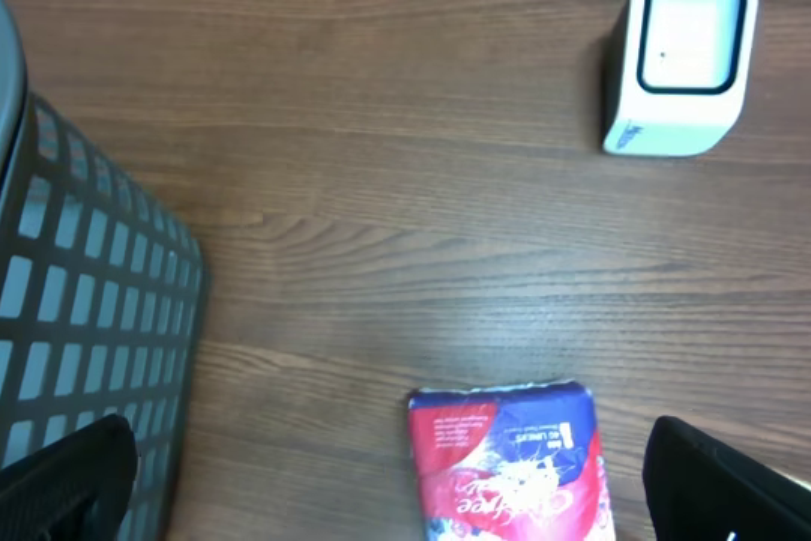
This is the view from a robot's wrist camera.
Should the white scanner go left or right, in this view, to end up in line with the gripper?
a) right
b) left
b
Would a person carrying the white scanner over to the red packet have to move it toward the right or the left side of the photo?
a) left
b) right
a
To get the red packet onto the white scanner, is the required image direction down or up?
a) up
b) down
a
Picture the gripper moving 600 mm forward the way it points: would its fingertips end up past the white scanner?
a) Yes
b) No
a
